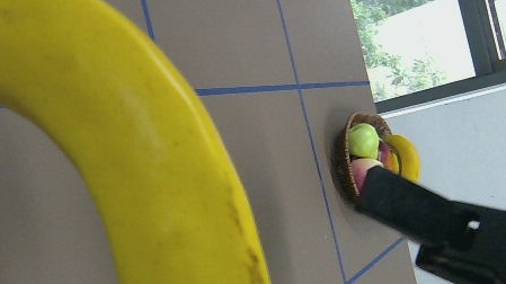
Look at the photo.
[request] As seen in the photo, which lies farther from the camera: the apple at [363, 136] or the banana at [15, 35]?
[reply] apple
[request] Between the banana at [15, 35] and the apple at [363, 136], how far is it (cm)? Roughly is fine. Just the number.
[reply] 101
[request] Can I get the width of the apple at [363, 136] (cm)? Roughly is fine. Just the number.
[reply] 6
